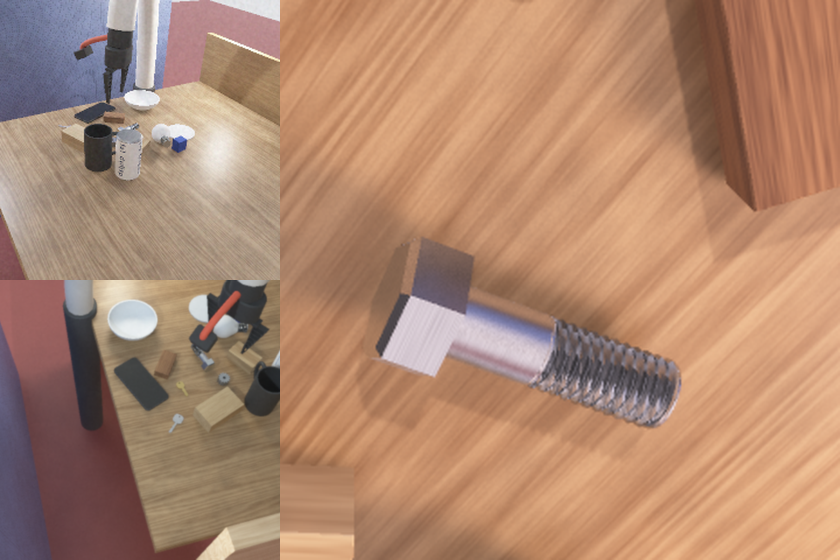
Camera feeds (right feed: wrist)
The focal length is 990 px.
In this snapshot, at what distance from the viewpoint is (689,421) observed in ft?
0.968

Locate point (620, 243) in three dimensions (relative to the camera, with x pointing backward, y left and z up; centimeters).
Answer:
(-26.7, -1.5, 1.0)

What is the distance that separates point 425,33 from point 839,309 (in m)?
0.136

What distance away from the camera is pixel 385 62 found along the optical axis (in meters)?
0.235

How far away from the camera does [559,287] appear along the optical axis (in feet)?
0.883

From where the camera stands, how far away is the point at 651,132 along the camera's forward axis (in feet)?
0.839

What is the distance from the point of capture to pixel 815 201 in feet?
0.893

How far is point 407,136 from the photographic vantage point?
0.799ft

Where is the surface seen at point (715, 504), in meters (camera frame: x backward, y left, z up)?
(-0.310, -0.046, -0.068)

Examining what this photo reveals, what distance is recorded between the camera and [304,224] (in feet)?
0.813

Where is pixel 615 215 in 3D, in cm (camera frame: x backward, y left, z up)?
(-26.3, -1.3, 1.6)

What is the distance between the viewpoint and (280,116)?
0.235 meters

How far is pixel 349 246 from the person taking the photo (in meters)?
0.253
